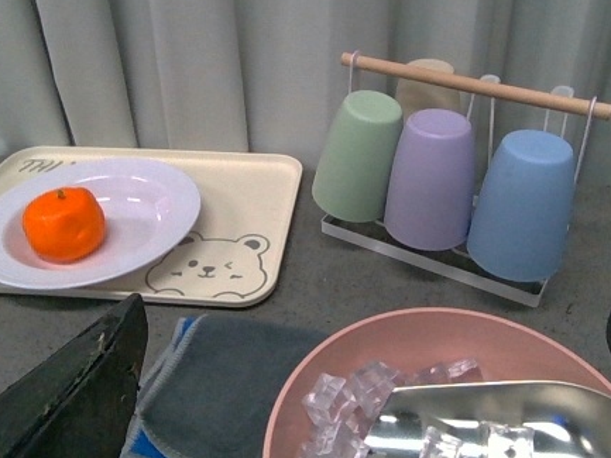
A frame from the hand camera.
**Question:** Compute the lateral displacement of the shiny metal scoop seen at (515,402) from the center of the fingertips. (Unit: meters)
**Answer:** 0.10 m to the right

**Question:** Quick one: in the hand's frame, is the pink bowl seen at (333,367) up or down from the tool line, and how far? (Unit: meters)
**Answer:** 0.20 m down

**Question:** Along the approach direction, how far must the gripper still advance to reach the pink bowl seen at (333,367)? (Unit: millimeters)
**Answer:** 162 mm

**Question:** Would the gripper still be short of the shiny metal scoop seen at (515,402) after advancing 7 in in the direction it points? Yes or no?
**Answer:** no

